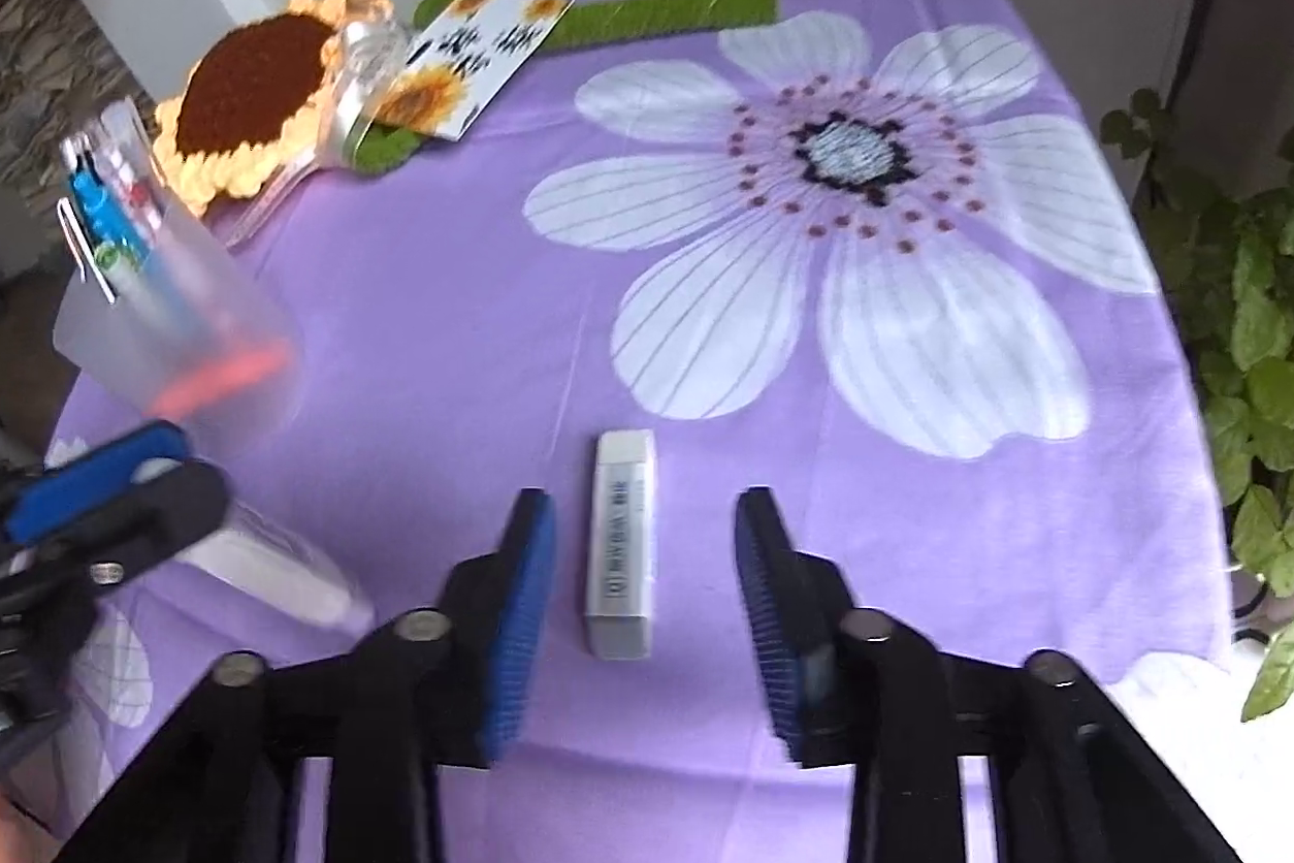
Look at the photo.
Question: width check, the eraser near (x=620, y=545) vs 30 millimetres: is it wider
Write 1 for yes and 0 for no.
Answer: 0

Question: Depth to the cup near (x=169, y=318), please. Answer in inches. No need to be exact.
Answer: Approximately 7 inches

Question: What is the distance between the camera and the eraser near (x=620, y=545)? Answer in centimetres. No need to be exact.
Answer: Approximately 16 centimetres

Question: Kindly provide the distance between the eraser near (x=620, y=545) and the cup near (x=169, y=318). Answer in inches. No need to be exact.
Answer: Approximately 7 inches

